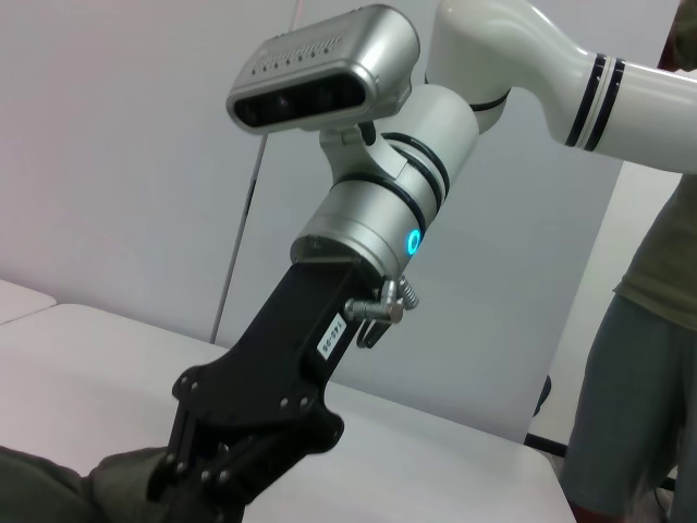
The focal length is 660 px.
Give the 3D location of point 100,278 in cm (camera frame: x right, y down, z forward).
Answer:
(-29.1, 1.5, 80.9)

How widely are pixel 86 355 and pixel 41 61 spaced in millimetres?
360

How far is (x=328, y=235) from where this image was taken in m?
0.347

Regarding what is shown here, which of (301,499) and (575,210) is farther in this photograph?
(575,210)

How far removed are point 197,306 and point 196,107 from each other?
0.235 meters

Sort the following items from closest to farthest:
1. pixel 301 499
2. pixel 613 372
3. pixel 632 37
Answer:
pixel 301 499 → pixel 632 37 → pixel 613 372

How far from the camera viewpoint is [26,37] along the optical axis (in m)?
0.776

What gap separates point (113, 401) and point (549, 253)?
0.487 m

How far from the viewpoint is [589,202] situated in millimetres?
745

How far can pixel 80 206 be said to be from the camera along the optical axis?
0.799 meters

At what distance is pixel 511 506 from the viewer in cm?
60.5

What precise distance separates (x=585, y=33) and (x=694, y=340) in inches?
15.99

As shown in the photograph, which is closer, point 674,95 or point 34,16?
point 674,95

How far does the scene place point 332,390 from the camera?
76.0 cm

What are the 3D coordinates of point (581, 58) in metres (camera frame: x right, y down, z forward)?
(0.156, -0.136, 0.437)

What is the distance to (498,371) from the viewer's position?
0.781 m

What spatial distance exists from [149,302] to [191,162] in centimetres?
17.7

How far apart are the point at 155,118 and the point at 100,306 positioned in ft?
0.777

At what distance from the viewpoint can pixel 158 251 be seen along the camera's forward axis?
2.614ft

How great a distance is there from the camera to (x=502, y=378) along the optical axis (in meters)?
0.782

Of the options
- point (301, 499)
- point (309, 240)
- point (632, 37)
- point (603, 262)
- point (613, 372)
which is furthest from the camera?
point (603, 262)

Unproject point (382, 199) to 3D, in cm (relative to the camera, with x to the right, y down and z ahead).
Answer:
(2.3, -3.6, 36.0)
